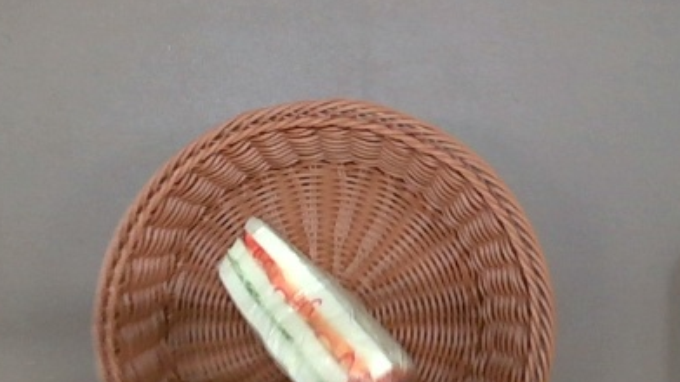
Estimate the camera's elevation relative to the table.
About 47.5 centimeters.
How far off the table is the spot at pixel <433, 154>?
About 5.9 centimeters.
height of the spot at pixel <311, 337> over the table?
About 9.6 centimeters.
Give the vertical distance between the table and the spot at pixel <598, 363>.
About 0.0 centimeters.
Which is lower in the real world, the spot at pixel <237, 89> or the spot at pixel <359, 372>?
The spot at pixel <237, 89>.
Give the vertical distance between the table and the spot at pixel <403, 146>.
About 4.8 centimeters.
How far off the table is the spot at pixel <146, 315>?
About 2.6 centimeters.
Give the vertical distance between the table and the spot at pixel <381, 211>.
About 1.5 centimeters.
